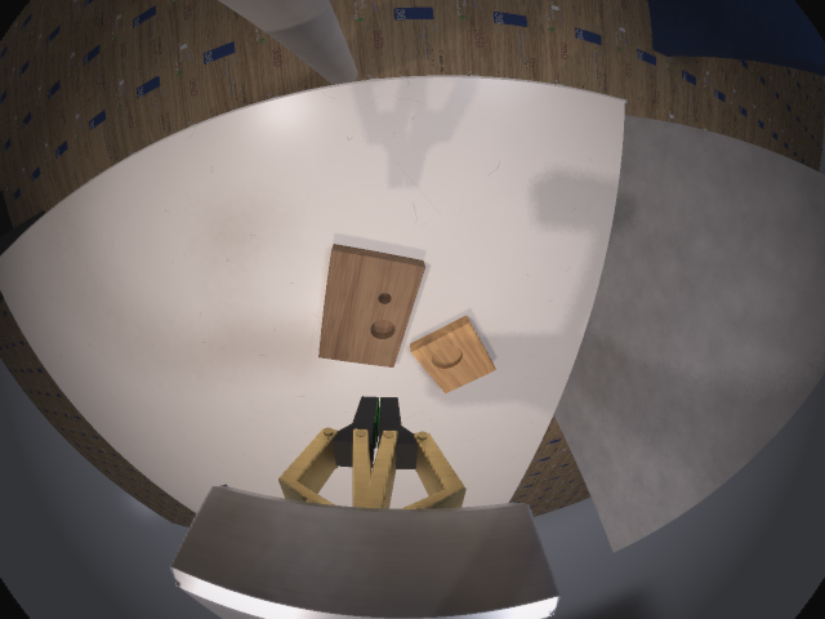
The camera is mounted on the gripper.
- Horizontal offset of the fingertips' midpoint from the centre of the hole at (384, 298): 0.3 inches
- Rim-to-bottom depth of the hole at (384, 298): 0.5 inches
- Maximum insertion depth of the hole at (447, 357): 0.2 inches
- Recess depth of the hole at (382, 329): 0.4 inches
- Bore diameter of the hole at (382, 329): 0.9 inches
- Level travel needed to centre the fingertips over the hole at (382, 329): 1.3 inches
